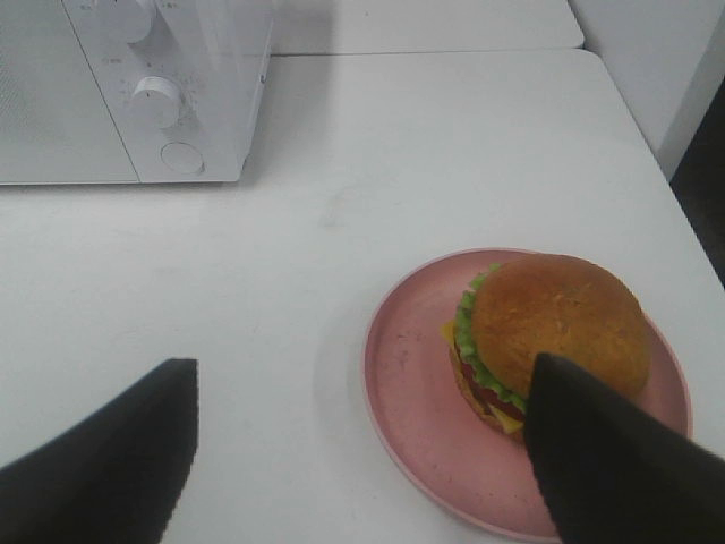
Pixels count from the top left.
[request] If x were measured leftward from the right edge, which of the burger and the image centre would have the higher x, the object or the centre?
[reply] The centre
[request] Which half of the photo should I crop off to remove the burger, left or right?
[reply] Right
